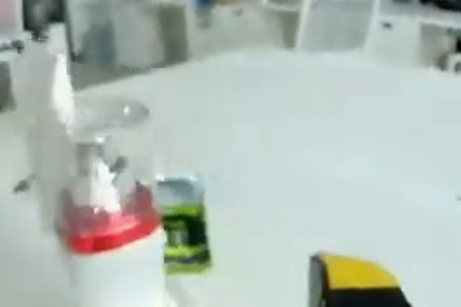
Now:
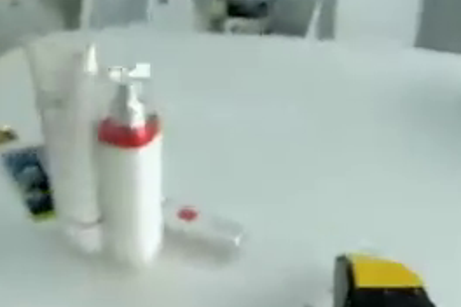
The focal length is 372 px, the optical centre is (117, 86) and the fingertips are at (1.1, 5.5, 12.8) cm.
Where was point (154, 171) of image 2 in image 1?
[144, 286]
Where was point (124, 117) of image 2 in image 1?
[87, 200]
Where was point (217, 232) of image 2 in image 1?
out of view
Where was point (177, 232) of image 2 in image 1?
out of view
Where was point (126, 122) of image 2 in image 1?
[86, 210]
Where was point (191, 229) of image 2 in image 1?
out of view
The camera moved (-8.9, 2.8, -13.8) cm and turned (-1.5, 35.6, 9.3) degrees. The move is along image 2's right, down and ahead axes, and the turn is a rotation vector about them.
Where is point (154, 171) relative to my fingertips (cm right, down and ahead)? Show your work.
In image 1: (144, 286)
Lens distortion: significant, but it mostly cancels in the depth
Without the rotation = (144, 286) rotated by (1.5, -35.6, -9.3) degrees = (-69, 312)
Disparity in x = -69 - 154 = -223 px
Pixels from centre = -69 - 117 = -186 px
Depth = (focal length * move right - pixels from centre * move ahead) / disparity = (372 * (-8.9) - (-186) * (-13.8)) / (-223) = (-3310.8 - 2566.8) / (-223) = -5877.6 / (-223) = 26.4 cm
Right of the camera ≈ 2.7 cm
Down from the camera ≈ 6.2 cm
Offset = (right, down, depth) - fingertips = (2.7, 6.2, 26.4) - (1.1, 5.5, 12.8) = (1.6, 0.7, 13.6) cm
Is that point where the fingertips would close? no
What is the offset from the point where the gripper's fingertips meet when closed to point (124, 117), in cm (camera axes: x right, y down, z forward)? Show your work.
In image 1: (87, 200)
Lens distortion: small
Without the rotation = (87, 200) rotated by (1.5, -35.6, -9.3) degrees = (-167, 246)
Disparity in x = -167 - 124 = -291 px
Pixels from centre = -167 - 117 = -284 px
Depth = (focal length * move right - pixels from centre * move ahead) / disparity = (372 * (-8.9) - (-284) * (-13.8)) / (-291) = (-3310.8 - 3919.2) / (-291) = -7230 / (-291) = 24.8 cm
Right of the camera = (x - centre x) * depth / focal length = (124 - 117) * 24.8 / 372 = 0.5 cm
Down from the camera = (y - centre y) * depth / focal length = (117 - 86) * 24.8 / 372 = 2.1 cm
Offset = (right, down, depth) - fingertips = (0.5, 2.1, 24.8) - (1.1, 5.5, 12.8) = (-0.6, -3.4, 12.0) cm
Is that point where the fingertips would close? no
